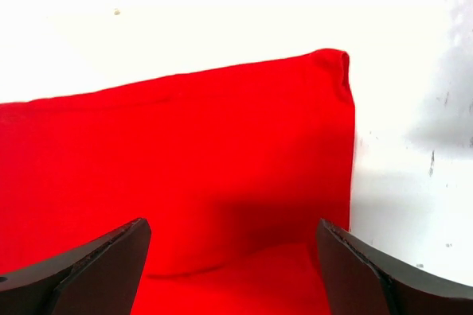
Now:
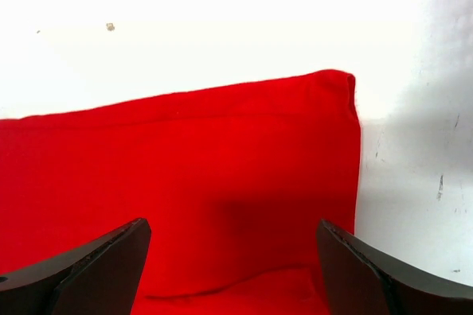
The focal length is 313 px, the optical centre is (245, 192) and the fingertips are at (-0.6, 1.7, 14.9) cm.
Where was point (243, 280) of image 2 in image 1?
[241, 256]
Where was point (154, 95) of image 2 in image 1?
[157, 77]
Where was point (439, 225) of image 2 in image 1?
[431, 200]
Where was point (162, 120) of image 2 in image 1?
[165, 101]
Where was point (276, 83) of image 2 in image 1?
[276, 64]
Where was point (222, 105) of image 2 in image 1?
[223, 86]
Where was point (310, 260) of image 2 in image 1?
[307, 237]
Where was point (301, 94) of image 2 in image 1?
[300, 75]
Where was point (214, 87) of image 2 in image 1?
[216, 69]
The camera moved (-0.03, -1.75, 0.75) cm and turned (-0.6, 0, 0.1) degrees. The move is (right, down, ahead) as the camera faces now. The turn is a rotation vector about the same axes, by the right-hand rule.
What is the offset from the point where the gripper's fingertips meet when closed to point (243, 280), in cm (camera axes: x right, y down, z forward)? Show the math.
Match in image 1: (241, 256)
Lens distortion: small
With the camera's turn undone = (241, 256) rotated by (0.6, 0, -0.1) degrees = (241, 253)
Disparity in y = 253 − 280 = -27 px
Pixels from centre = 253 − 192 = 61 px
Depth = (focal length × move down − pixels from centre × move ahead) / disparity = (313 × (-1.75) − 61 × 0.75) / (-27) = (-547.75 − 45.75) / (-27) = -593.5 / (-27) = 22.0 cm
Right of the camera = (x − centre x) × depth / focal length = (243 − 245) × 22.0 / 313 = -0.1 cm
Down from the camera = (y − centre y) × depth / focal length = (280 − 192) × 22.0 / 313 = 6.2 cm
From the fingertips = (right, down, depth) − fingertips = (-0.1, 6.2, 22.0) − (-0.6, 1.7, 14.9) = (0.5, 4.5, 7.1) cm
Between the fingers? no
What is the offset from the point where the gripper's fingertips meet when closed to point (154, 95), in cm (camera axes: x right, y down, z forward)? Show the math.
Match in image 1: (157, 77)
Lens distortion: small
With the camera's turn undone = (157, 77) rotated by (0.6, 0, -0.1) degrees = (156, 73)
Disparity in y = 73 − 95 = -22 px
Pixels from centre = 73 − 192 = -119 px
Depth = (focal length × move down − pixels from centre × move ahead) / disparity = (313 × (-1.75) − (-119) × 0.75) / (-22) = (-547.75 − (-89.25)) / (-22) = -458.5 / (-22) = 20.8 cm
Right of the camera = (x − centre x) × depth / focal length = (154 − 245) × 20.8 / 313 = -6.0 cm
Down from the camera = (y − centre y) × depth / focal length = (95 − 192) × 20.8 / 313 = -6.4 cm
From the fingertips = (right, down, depth) − fingertips = (-6.0, -6.4, 20.8) − (-0.6, 1.7, 14.9) = (-5.4, -8.1, 5.9) cm
Between the fingers? no
